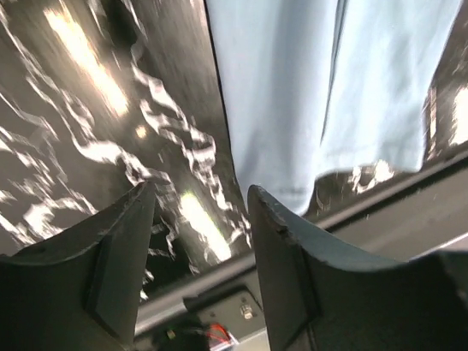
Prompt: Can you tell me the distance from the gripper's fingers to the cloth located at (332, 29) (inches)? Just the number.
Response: 6.5

